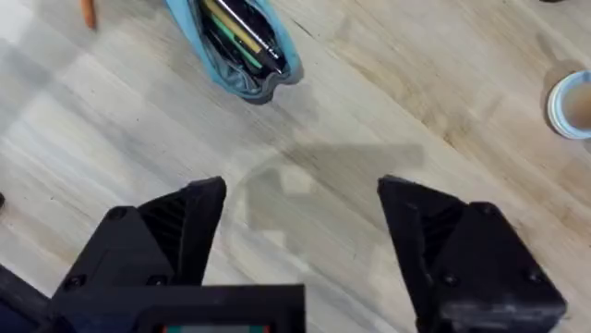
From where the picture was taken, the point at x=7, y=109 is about forty centimetres away.
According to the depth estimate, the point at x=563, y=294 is forty-three centimetres from the camera.
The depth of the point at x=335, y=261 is forty-two centimetres.
